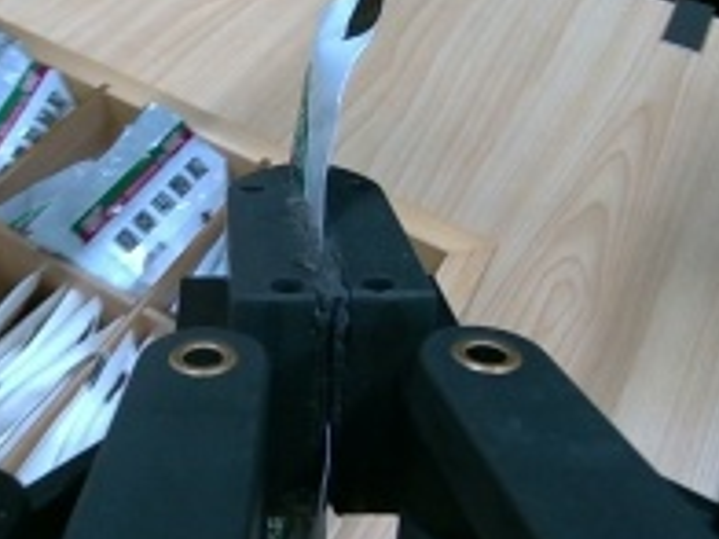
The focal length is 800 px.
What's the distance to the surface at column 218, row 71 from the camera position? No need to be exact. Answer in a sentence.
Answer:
The range from the camera to the surface at column 218, row 71 is 0.40 metres.
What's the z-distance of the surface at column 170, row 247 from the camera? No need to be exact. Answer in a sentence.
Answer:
Relative to the camera, the surface at column 170, row 247 sits at a depth of 0.25 metres.
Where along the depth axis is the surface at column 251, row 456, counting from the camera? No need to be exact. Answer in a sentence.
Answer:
The distance between the lens and the surface at column 251, row 456 is 0.06 metres.
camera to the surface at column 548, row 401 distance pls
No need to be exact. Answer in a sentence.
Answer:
The surface at column 548, row 401 is at a depth of 0.07 metres.
